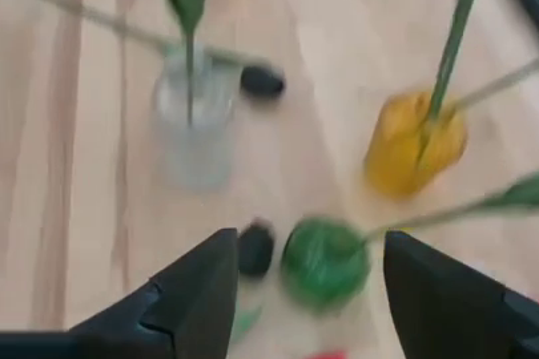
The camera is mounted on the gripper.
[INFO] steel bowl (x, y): not visible
